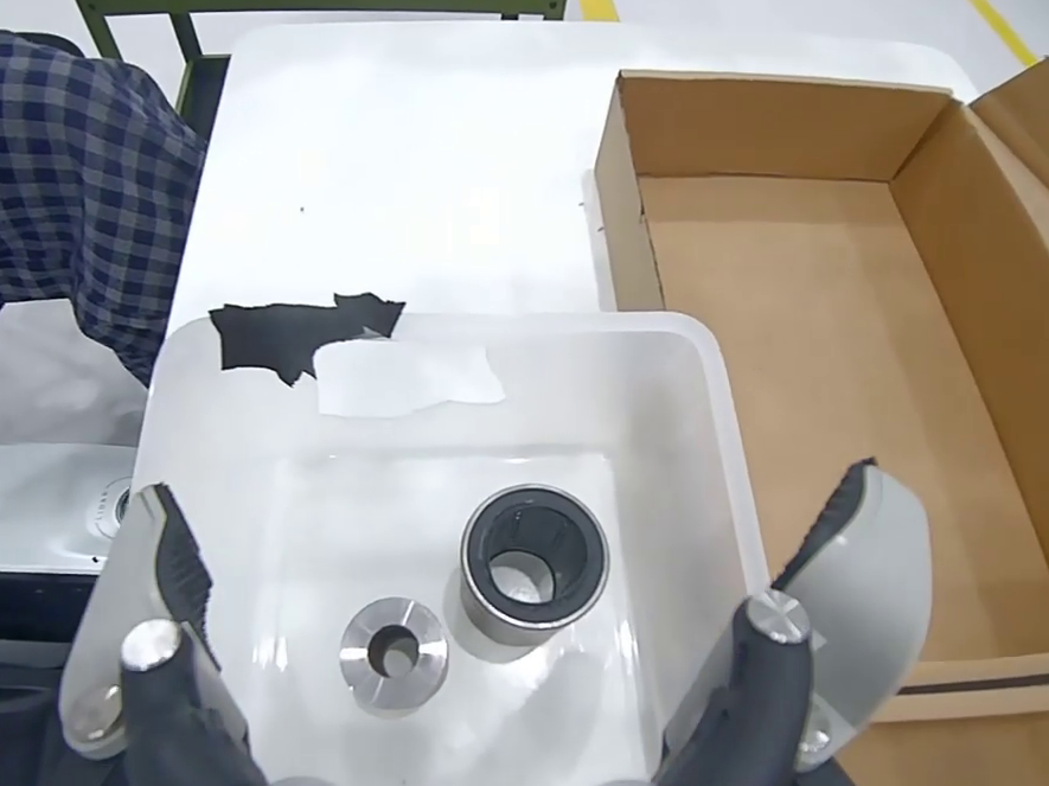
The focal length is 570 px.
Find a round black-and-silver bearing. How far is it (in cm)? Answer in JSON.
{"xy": [542, 574], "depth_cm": 26.4}
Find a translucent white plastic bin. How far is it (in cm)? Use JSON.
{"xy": [311, 512], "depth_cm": 27.5}
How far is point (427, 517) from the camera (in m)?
0.276
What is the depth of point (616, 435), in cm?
27.7
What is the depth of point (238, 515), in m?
0.272
